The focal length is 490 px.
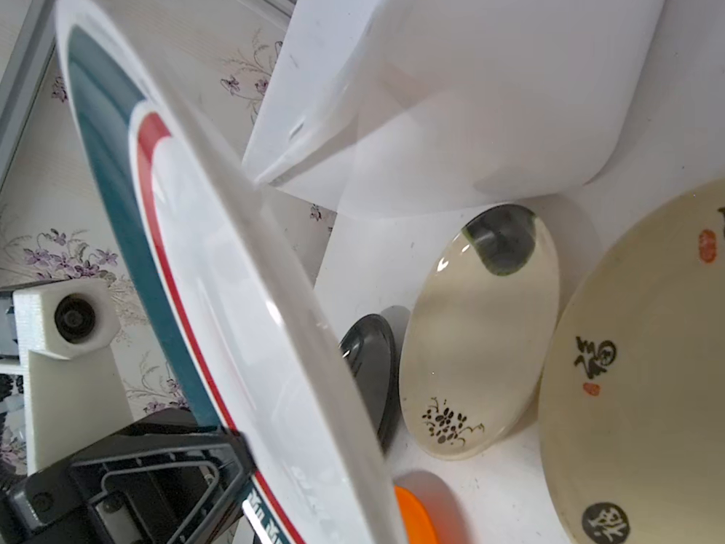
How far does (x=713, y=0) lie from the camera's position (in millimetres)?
233

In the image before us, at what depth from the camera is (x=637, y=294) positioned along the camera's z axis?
8.04 inches

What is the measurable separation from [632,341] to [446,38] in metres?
0.14

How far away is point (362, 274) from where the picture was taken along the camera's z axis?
543 millimetres

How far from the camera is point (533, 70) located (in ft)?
0.72

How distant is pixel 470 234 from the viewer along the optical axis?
1.088 ft

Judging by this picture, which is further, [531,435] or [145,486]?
[531,435]

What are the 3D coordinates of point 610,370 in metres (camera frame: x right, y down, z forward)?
(0.111, 0.041, 0.205)

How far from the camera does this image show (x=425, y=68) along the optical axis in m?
0.20

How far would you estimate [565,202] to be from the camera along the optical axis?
10.92 inches

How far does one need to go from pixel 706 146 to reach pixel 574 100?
0.200ft

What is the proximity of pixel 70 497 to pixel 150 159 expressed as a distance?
0.474 ft

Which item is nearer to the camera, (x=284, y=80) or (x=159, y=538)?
(x=159, y=538)

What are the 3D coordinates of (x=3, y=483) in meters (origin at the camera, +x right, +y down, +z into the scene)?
(-0.179, 0.101, 0.257)

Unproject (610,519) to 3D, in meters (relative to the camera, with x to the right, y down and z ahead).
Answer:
(0.098, 0.091, 0.175)

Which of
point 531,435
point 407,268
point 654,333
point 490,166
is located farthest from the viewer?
point 407,268

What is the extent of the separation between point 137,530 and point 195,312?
0.351 ft

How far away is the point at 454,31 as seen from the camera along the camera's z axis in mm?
198

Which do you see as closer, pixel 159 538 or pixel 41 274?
pixel 159 538

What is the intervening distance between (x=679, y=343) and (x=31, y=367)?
277mm

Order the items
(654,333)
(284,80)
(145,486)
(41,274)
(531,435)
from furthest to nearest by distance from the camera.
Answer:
(41,274) → (284,80) → (531,435) → (145,486) → (654,333)

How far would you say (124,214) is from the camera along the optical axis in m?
0.18

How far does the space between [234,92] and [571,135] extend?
1.973 ft
